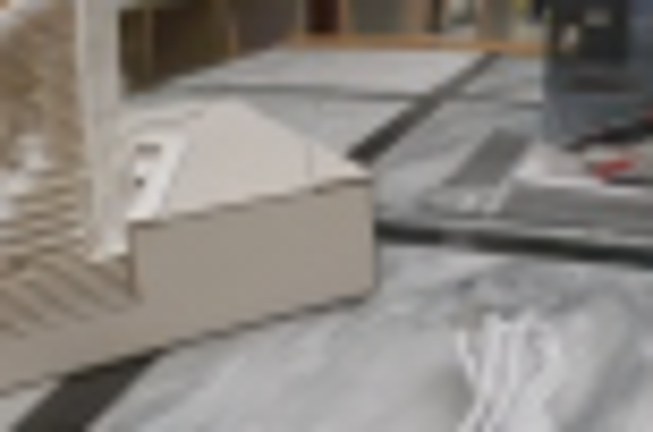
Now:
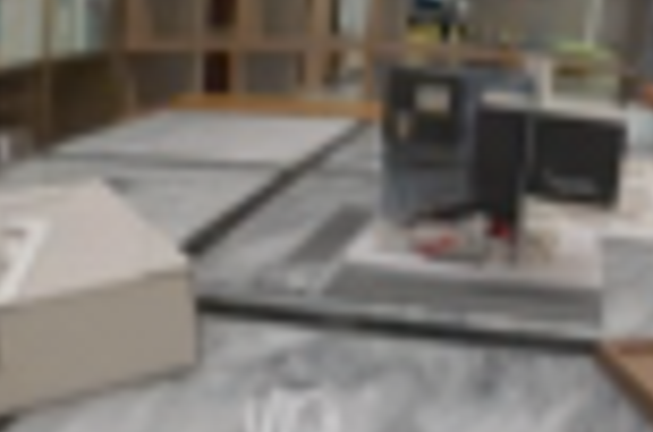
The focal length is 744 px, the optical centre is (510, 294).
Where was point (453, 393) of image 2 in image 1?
out of view
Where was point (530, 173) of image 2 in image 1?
out of view
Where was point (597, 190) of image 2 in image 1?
out of view
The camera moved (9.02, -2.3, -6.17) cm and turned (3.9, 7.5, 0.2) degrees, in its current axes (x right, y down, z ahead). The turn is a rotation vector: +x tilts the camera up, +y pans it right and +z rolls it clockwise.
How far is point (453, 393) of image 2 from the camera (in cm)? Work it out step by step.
Match in image 1: out of view, so can't triangulate
Depth by eye ≈ 57.3 cm
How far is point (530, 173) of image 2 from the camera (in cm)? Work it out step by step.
Match in image 1: out of view, so can't triangulate
Depth by eye ≈ 76.5 cm
